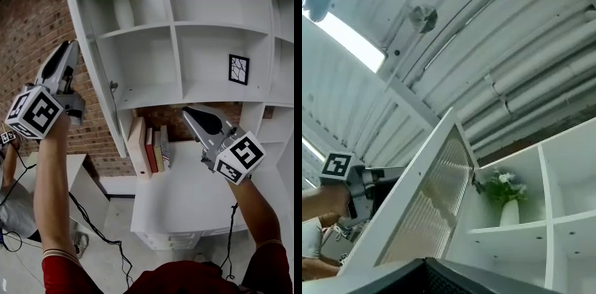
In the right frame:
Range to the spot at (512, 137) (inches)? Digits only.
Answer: 50.4
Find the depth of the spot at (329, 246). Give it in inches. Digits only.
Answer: 53.4
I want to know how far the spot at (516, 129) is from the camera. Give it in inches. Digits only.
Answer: 47.9
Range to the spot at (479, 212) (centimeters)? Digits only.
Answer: 55.7
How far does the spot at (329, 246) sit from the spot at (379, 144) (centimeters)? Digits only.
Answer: 171.2
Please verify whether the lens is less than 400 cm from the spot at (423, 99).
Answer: yes
